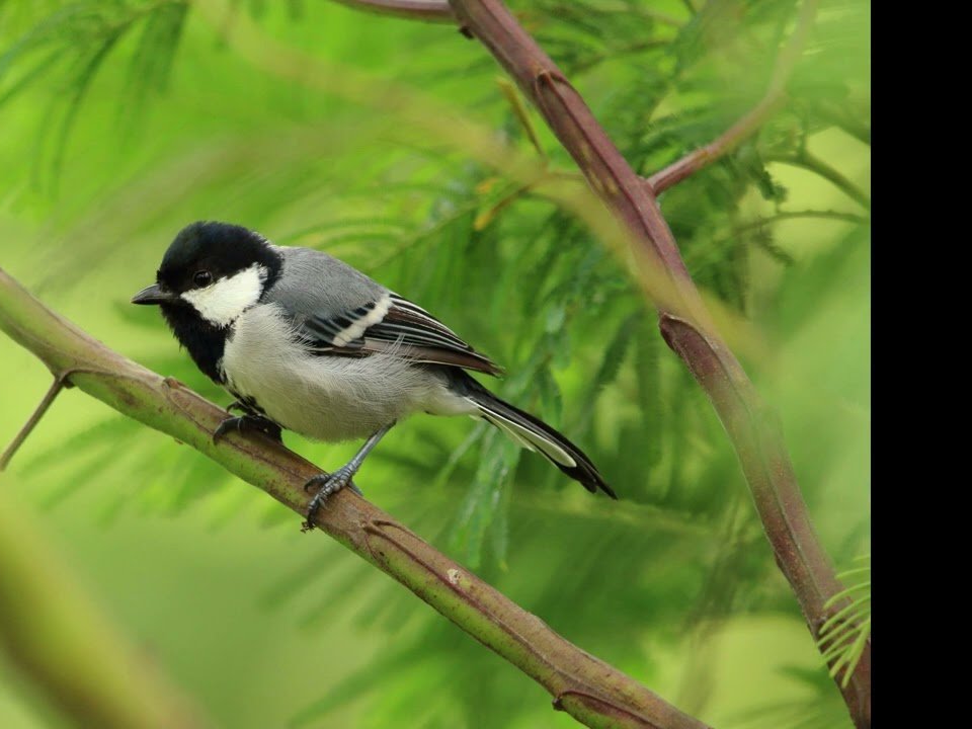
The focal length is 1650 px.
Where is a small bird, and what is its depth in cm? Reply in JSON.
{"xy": [325, 350], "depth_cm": 44.3}
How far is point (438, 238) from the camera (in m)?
0.419
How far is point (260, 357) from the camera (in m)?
0.430
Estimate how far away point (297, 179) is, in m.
0.432
